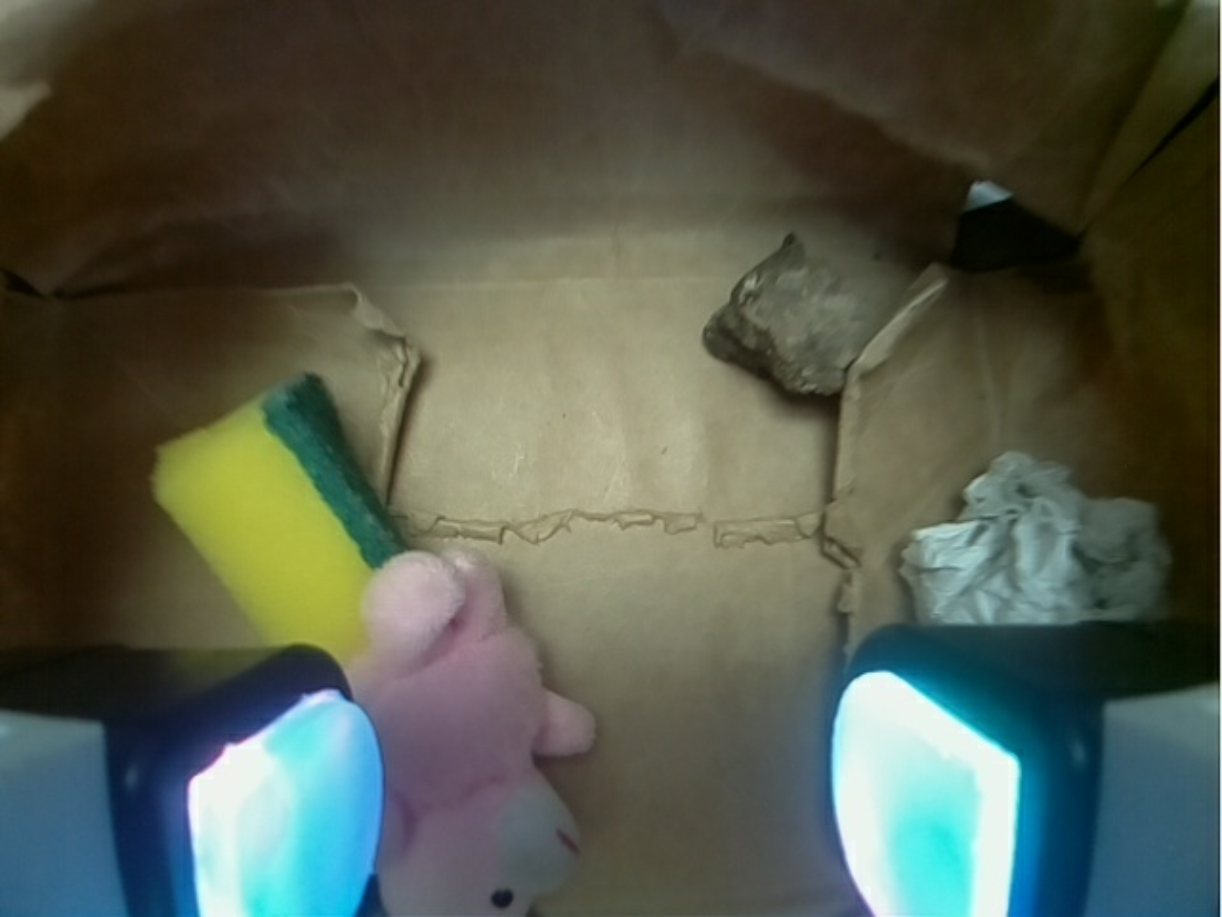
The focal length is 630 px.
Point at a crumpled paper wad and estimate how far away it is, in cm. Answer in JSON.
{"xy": [1037, 545], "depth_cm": 12.4}
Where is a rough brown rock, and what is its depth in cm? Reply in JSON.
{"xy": [799, 314], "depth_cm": 13.4}
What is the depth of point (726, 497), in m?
0.152
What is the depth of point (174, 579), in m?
0.144
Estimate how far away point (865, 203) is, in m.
0.160
